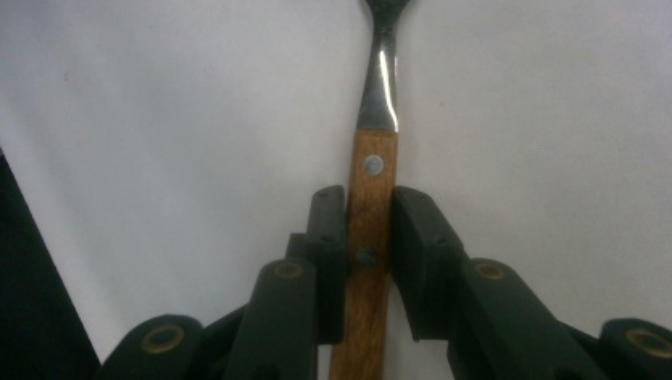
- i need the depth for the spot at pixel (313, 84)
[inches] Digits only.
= 4.7
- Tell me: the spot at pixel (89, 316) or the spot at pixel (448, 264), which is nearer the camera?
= spot at pixel (448, 264)
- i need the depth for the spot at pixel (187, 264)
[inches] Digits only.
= 4.7
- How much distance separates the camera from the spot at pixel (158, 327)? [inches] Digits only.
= 2.3
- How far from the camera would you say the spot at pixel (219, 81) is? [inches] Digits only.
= 4.8
